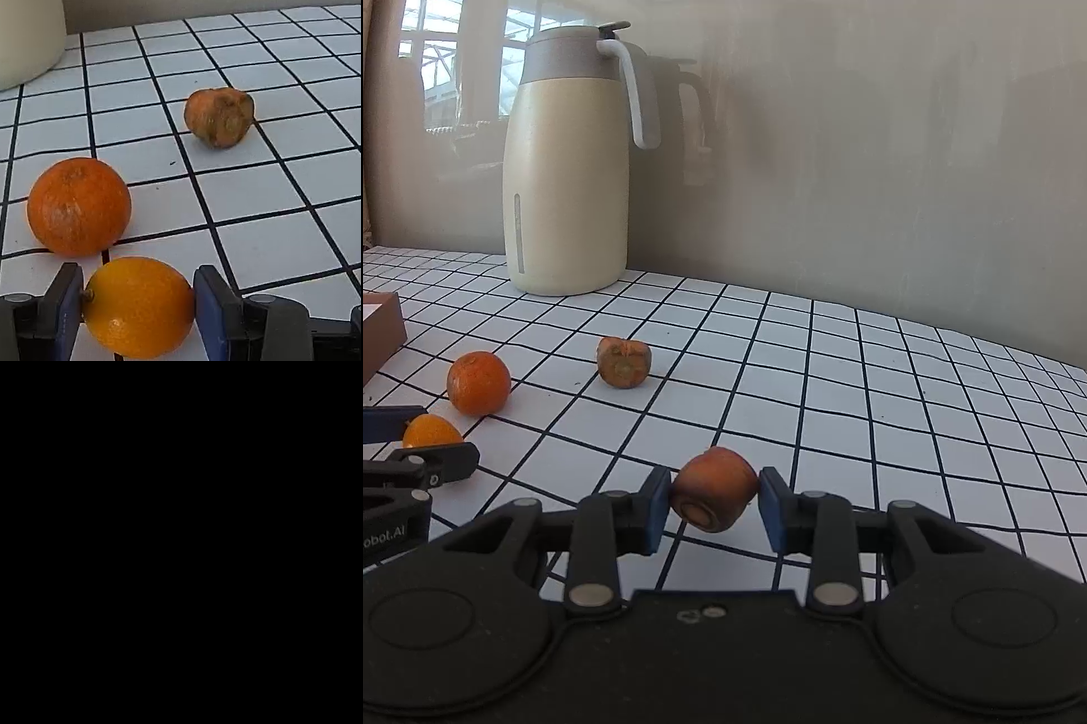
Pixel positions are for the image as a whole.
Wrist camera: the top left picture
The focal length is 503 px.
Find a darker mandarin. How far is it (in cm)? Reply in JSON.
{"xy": [78, 207], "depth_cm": 19.1}
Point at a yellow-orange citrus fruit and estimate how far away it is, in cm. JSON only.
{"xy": [141, 321], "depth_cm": 13.3}
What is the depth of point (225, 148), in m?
0.267
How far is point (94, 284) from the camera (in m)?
0.142
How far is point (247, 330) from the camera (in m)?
0.100
